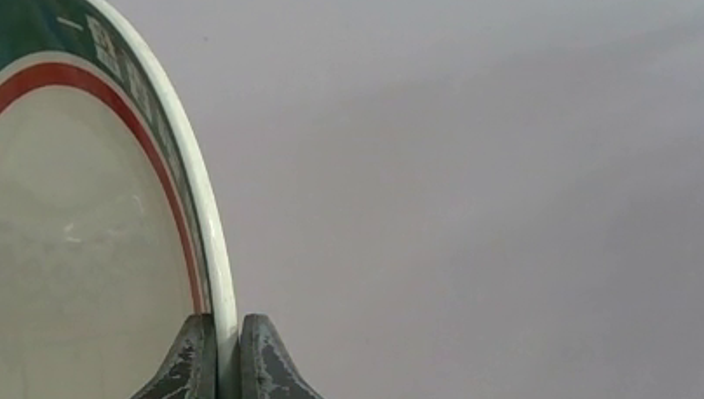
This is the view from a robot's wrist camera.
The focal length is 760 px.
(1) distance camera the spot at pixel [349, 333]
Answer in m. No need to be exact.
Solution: 0.54 m.
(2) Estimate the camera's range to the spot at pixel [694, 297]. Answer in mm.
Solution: 524 mm.
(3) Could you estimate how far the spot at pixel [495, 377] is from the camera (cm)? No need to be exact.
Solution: 55 cm.
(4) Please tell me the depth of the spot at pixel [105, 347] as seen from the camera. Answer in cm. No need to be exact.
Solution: 19 cm.
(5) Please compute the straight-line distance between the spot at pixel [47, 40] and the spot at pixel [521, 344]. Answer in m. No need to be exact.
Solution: 0.43 m.
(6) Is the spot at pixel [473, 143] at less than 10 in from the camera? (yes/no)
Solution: No.
